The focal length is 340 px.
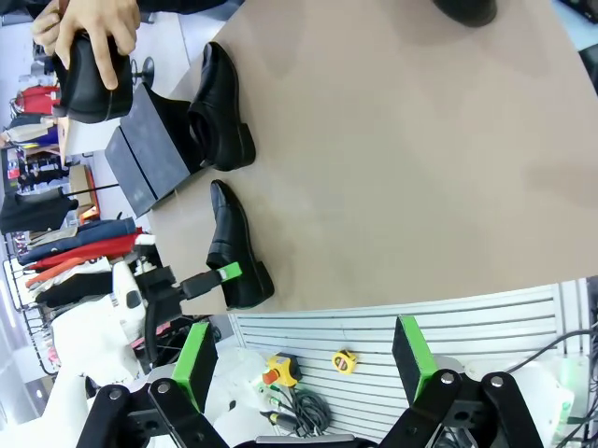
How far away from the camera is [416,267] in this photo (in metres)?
0.442

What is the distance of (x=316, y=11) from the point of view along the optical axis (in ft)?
1.437

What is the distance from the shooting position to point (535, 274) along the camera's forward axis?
0.324m

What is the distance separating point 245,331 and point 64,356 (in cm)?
71.5

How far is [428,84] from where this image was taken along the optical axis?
0.363 metres

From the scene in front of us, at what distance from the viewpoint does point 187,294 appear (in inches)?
20.75

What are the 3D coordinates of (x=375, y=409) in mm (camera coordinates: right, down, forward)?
(193, 451, 757)

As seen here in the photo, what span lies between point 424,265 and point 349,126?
219 millimetres

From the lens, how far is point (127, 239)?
5.888 ft

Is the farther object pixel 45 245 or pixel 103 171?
pixel 103 171

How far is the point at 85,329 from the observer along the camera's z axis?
0.434m

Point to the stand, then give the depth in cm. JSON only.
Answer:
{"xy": [141, 159], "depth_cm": 80.3}

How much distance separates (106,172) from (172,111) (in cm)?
534.0

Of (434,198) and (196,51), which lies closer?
(434,198)

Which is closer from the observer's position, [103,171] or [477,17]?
[477,17]

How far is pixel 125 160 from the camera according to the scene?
0.873 metres

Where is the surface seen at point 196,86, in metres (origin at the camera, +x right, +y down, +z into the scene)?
(-0.231, -0.328, 0.696)

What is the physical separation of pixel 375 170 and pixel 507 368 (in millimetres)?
421
